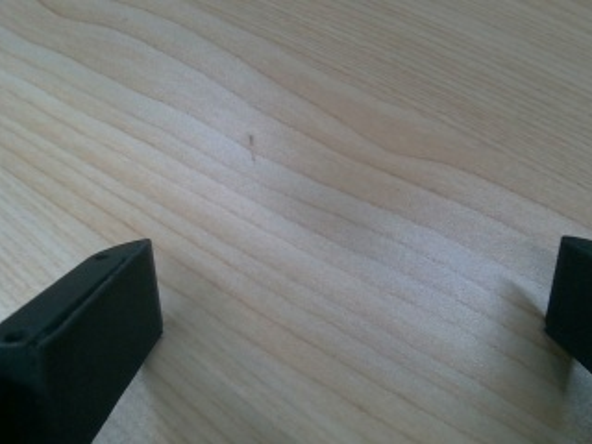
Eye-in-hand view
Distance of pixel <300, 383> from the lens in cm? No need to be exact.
9cm.
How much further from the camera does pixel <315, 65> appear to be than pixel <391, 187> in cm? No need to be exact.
2cm.
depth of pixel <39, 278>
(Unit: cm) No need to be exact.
11cm.
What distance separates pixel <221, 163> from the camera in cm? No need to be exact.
12cm.
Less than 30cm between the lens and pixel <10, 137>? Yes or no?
Yes.
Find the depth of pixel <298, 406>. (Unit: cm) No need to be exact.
9cm.
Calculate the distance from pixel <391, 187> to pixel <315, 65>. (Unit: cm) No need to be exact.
5cm.
